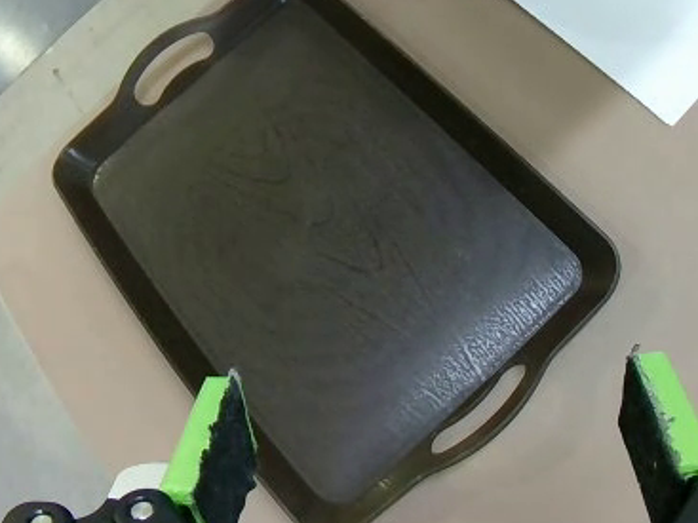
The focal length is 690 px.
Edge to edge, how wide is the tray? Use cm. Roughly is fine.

29

